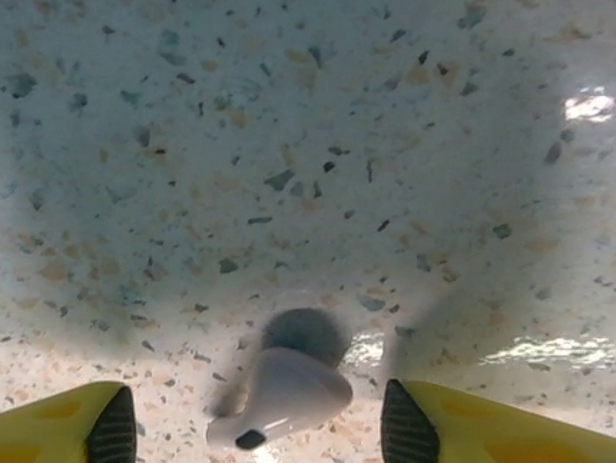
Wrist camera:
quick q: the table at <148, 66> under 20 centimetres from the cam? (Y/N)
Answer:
Y.
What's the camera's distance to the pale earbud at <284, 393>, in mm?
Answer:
The camera is 87 millimetres from the pale earbud at <284, 393>.
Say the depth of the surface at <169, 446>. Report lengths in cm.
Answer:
Approximately 11.6 centimetres.
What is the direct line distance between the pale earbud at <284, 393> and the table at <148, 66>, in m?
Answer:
~0.052 metres
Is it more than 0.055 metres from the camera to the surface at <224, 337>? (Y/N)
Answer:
Y.
